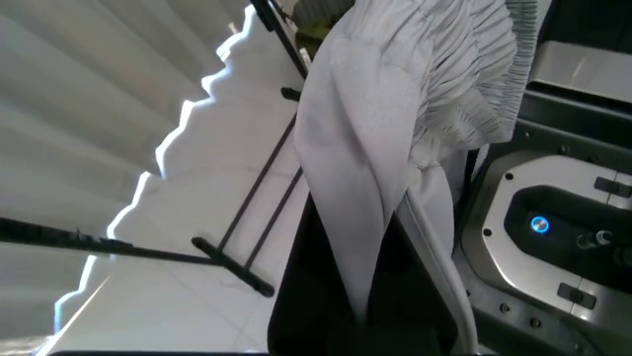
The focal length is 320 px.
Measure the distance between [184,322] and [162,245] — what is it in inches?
13.05

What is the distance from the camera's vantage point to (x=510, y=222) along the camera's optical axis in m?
0.30

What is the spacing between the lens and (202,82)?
4.896 feet

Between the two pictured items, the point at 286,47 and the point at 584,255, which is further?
the point at 286,47

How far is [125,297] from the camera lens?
4.300ft

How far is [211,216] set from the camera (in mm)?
1311

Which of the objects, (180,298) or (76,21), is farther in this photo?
(180,298)

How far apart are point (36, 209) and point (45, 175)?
5.33 inches

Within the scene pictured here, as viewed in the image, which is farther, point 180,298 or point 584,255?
point 180,298

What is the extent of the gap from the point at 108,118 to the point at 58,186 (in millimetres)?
309

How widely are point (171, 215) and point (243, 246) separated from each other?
15.44 inches

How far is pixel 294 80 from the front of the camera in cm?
139.9

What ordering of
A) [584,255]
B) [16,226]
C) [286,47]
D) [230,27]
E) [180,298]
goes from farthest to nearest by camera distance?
[230,27] → [180,298] → [286,47] → [16,226] → [584,255]

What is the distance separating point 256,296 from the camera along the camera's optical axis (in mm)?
1142

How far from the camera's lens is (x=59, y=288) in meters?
1.33

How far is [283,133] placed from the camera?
1.33m

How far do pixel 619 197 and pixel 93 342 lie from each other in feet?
5.48

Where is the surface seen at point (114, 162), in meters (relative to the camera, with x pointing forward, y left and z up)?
(1.326, 0.828, 0.069)

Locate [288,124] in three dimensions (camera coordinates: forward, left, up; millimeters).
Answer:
(1322, 100, 227)

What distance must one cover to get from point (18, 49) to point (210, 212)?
785 mm

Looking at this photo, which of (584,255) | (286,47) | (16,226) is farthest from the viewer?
(286,47)

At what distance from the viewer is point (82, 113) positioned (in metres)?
1.16

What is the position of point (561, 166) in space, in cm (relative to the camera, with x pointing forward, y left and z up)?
(30.3, -23.7, 1.2)
